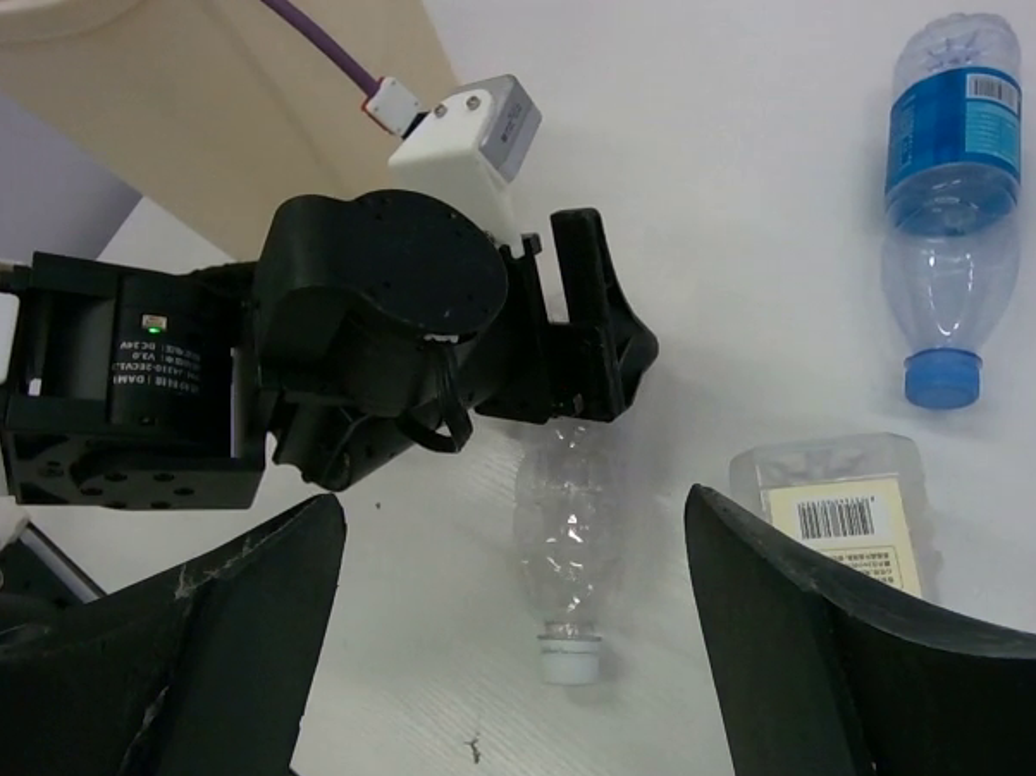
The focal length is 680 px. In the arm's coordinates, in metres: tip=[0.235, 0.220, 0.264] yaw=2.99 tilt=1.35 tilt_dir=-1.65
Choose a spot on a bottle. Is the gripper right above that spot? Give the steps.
Bottle: at (952, 179)
Spot straight below the gripper: (679, 651)
Gap right in the picture ≈ 0.170 m
Gap up in the picture ≈ 0.206 m
Picture right, in the arm's axes = (cos(yaw), sin(yaw)) = (cos(2.99), sin(2.99)) = (-0.989, 0.151)
Picture up, in the arm's axes = (-sin(yaw), cos(yaw)) = (-0.151, -0.989)
Move = gap right * picture right + gap up * picture up = 0.170 * (-0.989, 0.151) + 0.206 * (-0.151, -0.989) = (-0.199, -0.178) m
Goal = tip + move = (0.235, 0.220) + (-0.199, -0.178) = (0.036, 0.042) m
Length of the move = sqrt((-0.199)^2 + (-0.178)^2) = 0.267 m
Lined up (within 0.02 m)? 0.267 >= 0.02, so no
